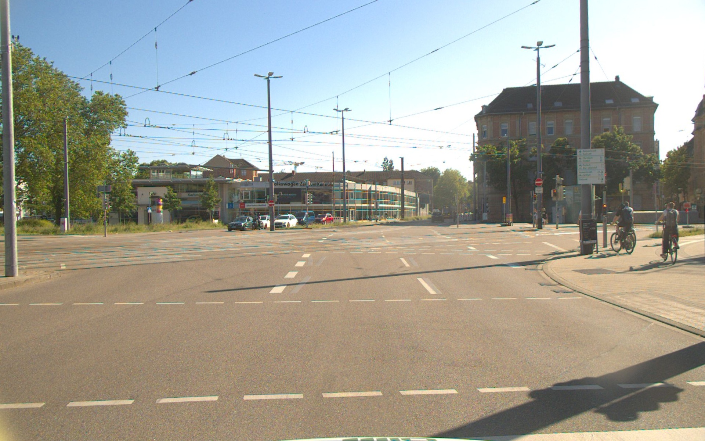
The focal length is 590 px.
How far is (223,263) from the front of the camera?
1856 cm

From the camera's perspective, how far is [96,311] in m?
9.65

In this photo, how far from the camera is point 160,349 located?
686cm

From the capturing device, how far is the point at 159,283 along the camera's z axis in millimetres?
13696

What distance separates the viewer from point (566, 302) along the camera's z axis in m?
10.9

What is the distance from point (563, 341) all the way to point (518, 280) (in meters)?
7.23

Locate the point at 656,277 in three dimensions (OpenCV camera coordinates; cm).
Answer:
(702, 136, 1396)

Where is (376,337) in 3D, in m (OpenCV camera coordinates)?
(0.24, 1.47, 7.63)

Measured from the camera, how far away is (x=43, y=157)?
6301cm

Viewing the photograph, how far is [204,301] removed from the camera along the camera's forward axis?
10.8m

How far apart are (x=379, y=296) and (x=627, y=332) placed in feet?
15.7

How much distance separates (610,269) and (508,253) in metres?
6.97

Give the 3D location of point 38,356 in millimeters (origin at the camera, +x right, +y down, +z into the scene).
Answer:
(-3509, 1456, 6506)

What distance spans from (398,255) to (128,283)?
35.0 ft

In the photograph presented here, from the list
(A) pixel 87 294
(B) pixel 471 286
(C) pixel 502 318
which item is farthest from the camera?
(B) pixel 471 286

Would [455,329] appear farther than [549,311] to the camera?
No

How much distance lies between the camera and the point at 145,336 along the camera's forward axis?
24.7 ft

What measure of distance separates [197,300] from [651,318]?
775cm

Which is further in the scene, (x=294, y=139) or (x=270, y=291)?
(x=294, y=139)

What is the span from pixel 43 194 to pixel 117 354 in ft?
214

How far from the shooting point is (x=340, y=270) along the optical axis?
1681cm

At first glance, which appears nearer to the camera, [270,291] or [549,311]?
[549,311]

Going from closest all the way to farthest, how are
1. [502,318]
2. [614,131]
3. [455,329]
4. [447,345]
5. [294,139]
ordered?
[447,345] → [455,329] → [502,318] → [294,139] → [614,131]
